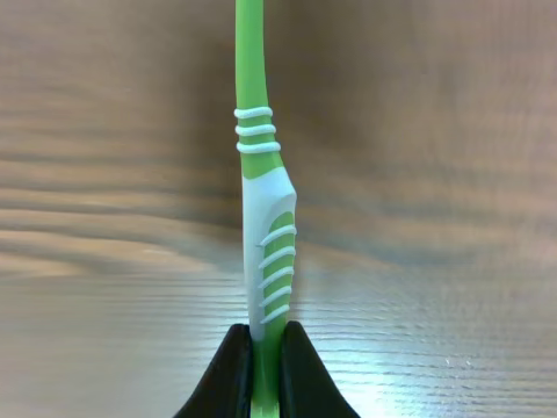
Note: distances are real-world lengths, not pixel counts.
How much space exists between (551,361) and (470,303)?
0.041 metres

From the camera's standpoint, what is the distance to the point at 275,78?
0.157 meters

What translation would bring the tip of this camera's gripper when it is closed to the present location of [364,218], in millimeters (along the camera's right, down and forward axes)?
(43, -30, 66)

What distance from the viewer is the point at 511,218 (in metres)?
0.158

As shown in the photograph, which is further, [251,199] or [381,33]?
[381,33]

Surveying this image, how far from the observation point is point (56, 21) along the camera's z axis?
0.159 metres

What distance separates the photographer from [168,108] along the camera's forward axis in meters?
0.160

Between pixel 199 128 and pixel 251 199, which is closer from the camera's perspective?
pixel 251 199

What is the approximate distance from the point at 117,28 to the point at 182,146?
5.8 cm

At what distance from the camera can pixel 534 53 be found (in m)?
0.153

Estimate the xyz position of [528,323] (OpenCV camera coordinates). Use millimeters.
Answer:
(104, 48, 162)

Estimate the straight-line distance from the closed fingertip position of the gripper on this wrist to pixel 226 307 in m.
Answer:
0.074

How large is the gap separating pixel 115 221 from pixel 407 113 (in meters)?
0.134

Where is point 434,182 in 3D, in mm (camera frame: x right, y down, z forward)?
(64, -11, 158)

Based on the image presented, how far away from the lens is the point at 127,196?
164 millimetres

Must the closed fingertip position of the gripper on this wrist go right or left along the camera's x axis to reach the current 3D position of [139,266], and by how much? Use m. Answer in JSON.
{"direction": "left", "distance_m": 0.056}

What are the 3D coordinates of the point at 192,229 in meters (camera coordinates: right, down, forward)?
(-0.038, 0.009, 0.164)

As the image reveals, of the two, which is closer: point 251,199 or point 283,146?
point 251,199

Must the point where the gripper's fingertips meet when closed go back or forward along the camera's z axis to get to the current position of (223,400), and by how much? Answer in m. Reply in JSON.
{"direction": "back", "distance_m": 0.037}

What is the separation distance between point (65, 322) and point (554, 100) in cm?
23.0

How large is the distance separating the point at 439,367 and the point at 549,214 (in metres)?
0.078

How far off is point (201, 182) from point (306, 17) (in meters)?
0.081

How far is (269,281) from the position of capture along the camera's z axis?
3.20 inches

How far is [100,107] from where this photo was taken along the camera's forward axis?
161 millimetres

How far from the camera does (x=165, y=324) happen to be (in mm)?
168
